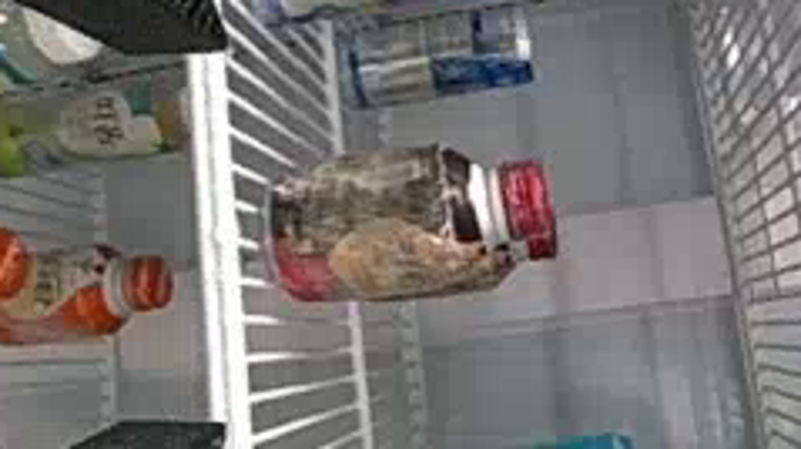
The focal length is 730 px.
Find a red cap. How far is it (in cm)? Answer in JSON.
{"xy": [524, 175], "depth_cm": 33.2}
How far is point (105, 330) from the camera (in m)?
0.52
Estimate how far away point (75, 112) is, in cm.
51.9
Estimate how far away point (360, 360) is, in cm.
45.5
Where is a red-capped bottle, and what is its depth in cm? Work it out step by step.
Position in the image: (88, 286)
Endpoints: (67, 248), (77, 338)
Apparent size = sqrt((77 - 67)**2 + (338 - 248)**2) = 91 px
Actual size ~ 6.3 cm
Depth = focal length * actual size / apparent size = 730 * 6.3 / 91 = 50.5 cm
